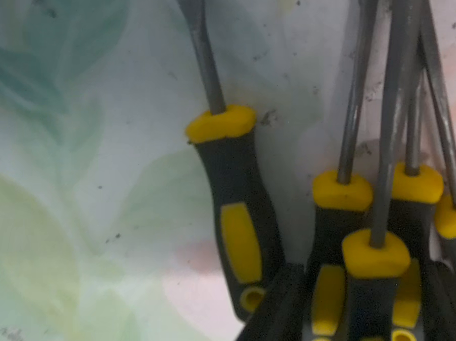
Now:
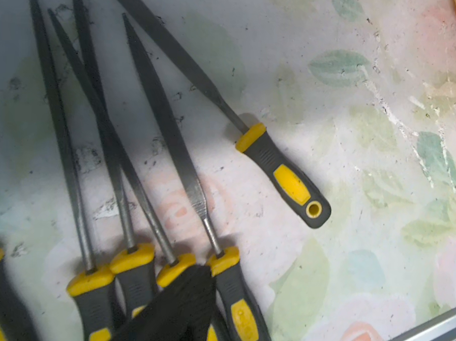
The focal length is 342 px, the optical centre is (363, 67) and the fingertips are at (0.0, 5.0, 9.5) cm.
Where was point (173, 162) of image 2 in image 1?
out of view
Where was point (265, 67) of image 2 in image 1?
out of view
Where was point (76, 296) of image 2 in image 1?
[321, 209]
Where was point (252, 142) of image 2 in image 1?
out of view
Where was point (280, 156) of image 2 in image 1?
out of view
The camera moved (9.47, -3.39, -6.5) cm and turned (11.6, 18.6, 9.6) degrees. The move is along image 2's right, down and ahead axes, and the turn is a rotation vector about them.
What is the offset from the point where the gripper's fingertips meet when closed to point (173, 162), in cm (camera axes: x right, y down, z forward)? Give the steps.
In image 1: out of view, so can't triangulate
Estimated depth ~ 16.0 cm
Right of the camera ~ -8.9 cm
Down from the camera ~ 4.1 cm
From the fingertips = (right, down, depth) - fingertips = (-8.9, 4.1, 16.0) - (0.0, 5.0, 9.5) = (-8.9, -0.9, 6.5) cm
If I closed now, would that point be between the fingertips? no
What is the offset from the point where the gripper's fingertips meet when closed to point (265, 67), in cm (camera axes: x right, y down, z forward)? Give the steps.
In image 1: out of view, so can't triangulate
Estimated depth ~ 17.7 cm
Right of the camera = (x - centre x) * depth / focal length = (265 - 363) * 17.7 / 342 = -5.1 cm
Down from the camera = (y - centre y) * depth / focal length = (67 - 67) * 17.7 / 342 = 0.0 cm
From the fingertips = (right, down, depth) - fingertips = (-5.1, 0.0, 17.7) - (0.0, 5.0, 9.5) = (-5.1, -5.0, 8.2) cm
If I closed now, would that point be between the fingertips? no
